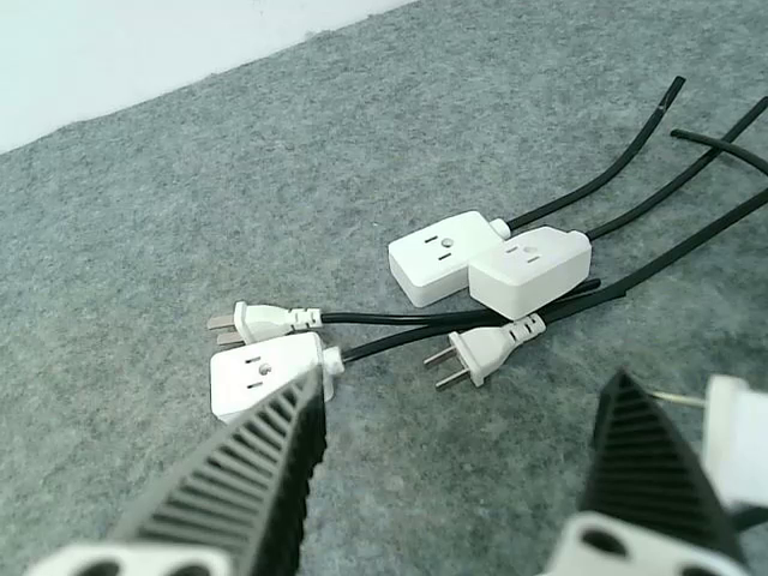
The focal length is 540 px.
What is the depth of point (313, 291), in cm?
26.6
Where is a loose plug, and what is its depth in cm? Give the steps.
Pixel: (480, 351)
Endpoints: (481, 328), (492, 374)
Size in pixels = √((492 − 481)² + (374 − 328)²) = 47 px
Actual size ≈ 1.9 cm
Distance = focal length × actual size / size in pixels = 540 × 1.9 / 47 = 21.8 cm
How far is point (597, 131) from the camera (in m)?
0.29
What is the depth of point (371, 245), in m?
0.28
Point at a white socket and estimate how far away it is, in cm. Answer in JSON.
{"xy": [267, 376], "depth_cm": 22.4}
